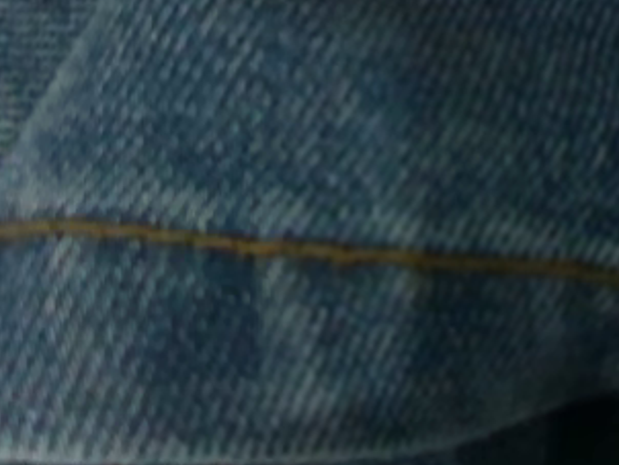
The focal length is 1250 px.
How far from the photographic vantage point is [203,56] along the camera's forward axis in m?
0.113

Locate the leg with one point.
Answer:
(435,205)

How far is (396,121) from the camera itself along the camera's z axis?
4.37 inches

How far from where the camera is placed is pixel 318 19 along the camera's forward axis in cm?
11.4

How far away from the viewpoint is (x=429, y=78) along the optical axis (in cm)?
11.2

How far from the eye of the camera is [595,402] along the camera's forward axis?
4.54 inches

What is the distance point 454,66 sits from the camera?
4.45 inches

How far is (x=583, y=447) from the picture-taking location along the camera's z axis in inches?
4.26
